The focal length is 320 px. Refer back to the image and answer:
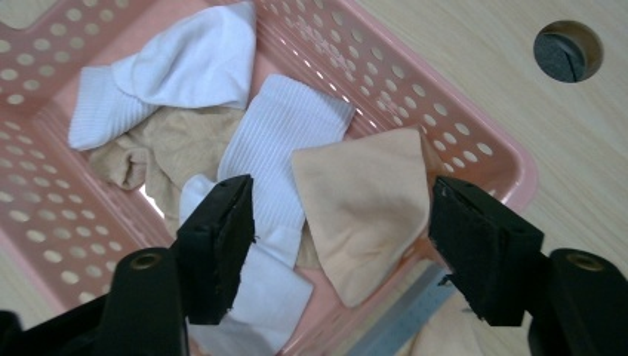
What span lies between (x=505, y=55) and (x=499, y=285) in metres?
0.231

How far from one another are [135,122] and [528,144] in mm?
284

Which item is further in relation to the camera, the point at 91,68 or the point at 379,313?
the point at 91,68

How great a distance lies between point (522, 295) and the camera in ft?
0.226

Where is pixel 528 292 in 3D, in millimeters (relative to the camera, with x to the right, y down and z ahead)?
(46, 25, 69)

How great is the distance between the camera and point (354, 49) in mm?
192

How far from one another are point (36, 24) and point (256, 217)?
7.58 inches

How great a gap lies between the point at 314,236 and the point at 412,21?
18.0 centimetres

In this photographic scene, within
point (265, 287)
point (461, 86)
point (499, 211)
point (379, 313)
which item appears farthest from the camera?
point (461, 86)

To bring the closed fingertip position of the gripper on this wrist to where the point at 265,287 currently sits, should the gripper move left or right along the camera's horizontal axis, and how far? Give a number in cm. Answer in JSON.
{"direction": "left", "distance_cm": 4.1}

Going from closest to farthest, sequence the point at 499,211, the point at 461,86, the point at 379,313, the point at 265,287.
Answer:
the point at 499,211 < the point at 379,313 < the point at 265,287 < the point at 461,86

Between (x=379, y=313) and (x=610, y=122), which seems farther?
(x=610, y=122)

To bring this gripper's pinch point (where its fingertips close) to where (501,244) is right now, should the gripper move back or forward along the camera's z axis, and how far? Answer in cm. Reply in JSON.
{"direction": "back", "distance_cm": 4.4}

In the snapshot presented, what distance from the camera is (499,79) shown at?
238 millimetres

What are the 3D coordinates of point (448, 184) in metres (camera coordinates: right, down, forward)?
(0.039, 0.002, 0.094)

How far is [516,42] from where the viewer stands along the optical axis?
241 millimetres

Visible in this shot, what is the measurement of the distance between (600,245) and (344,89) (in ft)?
0.683

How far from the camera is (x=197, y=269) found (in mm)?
69

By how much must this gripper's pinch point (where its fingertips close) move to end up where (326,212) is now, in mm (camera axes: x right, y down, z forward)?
(-1, 15, 90)

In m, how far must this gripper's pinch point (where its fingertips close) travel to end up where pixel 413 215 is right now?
0.075

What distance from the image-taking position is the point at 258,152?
22.1 cm

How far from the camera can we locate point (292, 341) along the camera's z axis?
0.219 m

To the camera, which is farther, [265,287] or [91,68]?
[91,68]

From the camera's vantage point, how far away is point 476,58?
0.241m

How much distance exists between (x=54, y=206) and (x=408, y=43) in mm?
266

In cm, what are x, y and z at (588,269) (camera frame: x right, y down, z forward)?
(5.3, 1.7, 6.1)

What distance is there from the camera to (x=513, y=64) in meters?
0.239
